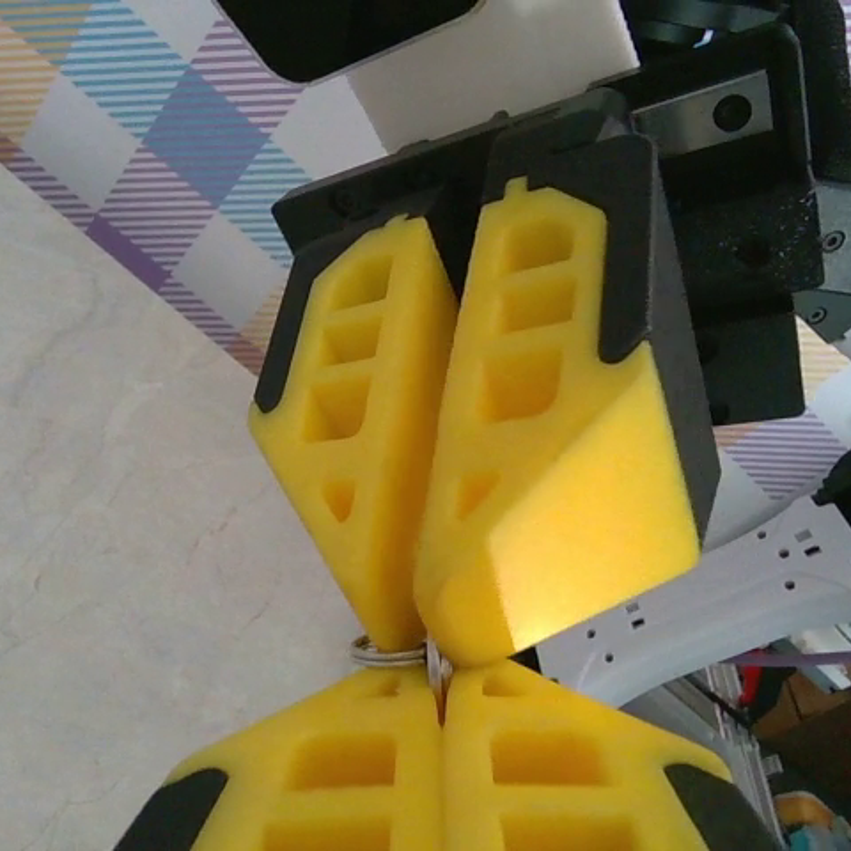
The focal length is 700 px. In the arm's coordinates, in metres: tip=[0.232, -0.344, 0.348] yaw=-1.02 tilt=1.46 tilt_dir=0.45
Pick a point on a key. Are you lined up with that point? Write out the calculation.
Key: pixel (433, 667)
Going straight down, the gripper lands at: (442, 691)
Error right in the image ~ -0.009 m
Error up in the image ~ -0.005 m, after correcting for the viewing angle (in raw pixels, the point is above the landing spot)
Image right, in the arm's axes = (cos(yaw), sin(yaw)) = (cos(-1.02), sin(-1.02)) = (0.523, -0.852)
Image up, in the arm's axes = (-sin(yaw), cos(yaw)) = (0.852, 0.523)
Move = error right * image right + error up * image up = -0.009 * (0.523, -0.852) + (-0.005) * (0.852, 0.523) = (-0.009, 0.005) m
New position = tip + move = (0.232, -0.344) + (-0.009, 0.005) = (0.223, -0.339) m
Length of the move = sqrt((-0.009)**2 + 0.005**2) = 0.010 m
Lined up (within 0.02 m)? 0.010 < 0.02, so yes
